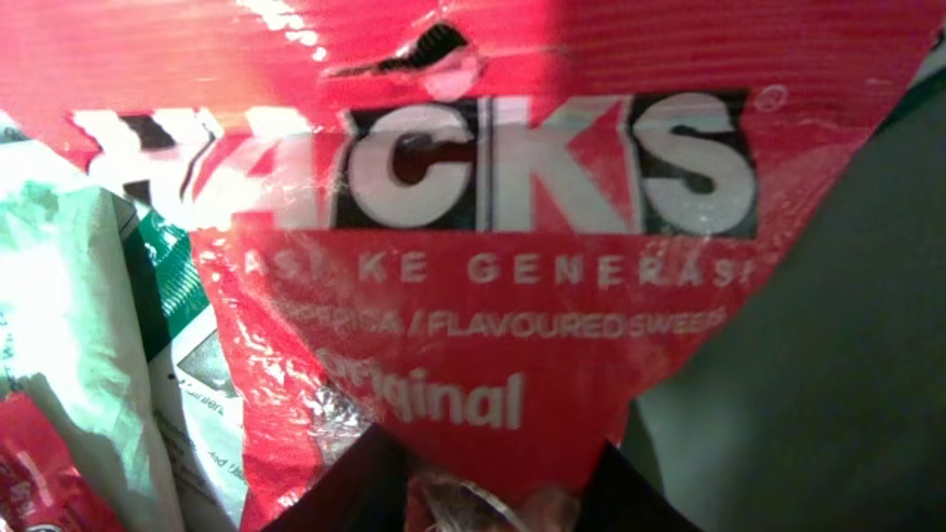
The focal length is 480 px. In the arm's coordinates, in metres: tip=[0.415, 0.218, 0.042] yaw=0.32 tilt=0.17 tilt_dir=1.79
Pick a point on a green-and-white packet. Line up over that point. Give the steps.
Green-and-white packet: pixel (102, 340)
Where the gripper would land: (472, 435)
Error right in the picture ≈ -0.070 m
Error up in the picture ≈ 0.020 m
Picture right, in the arm's axes = (cos(yaw), sin(yaw)) = (cos(0.32), sin(0.32)) = (0.949, 0.315)
Picture up, in the arm's axes = (-sin(yaw), cos(yaw)) = (-0.315, 0.949)
Move = error right * picture right + error up * picture up = -0.070 * (0.949, 0.315) + 0.020 * (-0.315, 0.949) = (-0.073, -0.003) m
New position = tip + move = (0.415, 0.218) + (-0.073, -0.003) = (0.342, 0.215) m
Length of the move = sqrt((-0.073)^2 + (-0.003)^2) = 0.073 m
Lined up before moving (within 0.02 m)? 0.073 >= 0.02, so no
